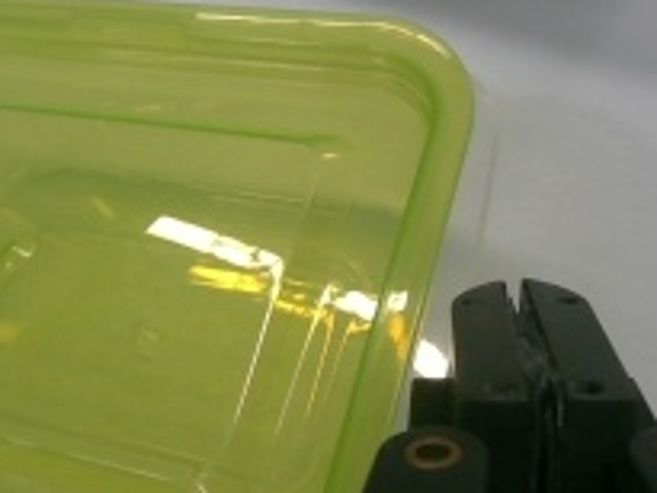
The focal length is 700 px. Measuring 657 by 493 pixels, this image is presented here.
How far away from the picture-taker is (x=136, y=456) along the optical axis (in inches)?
6.56

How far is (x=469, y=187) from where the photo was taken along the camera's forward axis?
0.168 metres

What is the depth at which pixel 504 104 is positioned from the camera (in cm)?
17.6

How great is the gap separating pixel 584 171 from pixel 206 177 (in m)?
0.099

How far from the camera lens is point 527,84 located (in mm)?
176

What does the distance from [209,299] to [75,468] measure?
49mm

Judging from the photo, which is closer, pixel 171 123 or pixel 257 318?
pixel 257 318

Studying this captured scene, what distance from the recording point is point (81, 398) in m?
0.178

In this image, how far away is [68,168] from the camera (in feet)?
0.692

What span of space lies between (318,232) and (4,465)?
0.092m

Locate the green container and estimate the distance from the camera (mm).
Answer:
(78, 315), 188 mm

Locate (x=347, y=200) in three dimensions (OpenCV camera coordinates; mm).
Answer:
(6, -12, 181)

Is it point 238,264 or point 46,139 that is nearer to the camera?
point 238,264

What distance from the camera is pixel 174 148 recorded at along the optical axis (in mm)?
203

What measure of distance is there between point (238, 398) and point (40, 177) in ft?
0.302

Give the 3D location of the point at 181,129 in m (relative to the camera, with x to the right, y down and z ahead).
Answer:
(-0.039, -0.032, 0.206)

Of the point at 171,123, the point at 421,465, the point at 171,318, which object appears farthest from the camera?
the point at 171,123

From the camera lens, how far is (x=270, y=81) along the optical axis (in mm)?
205
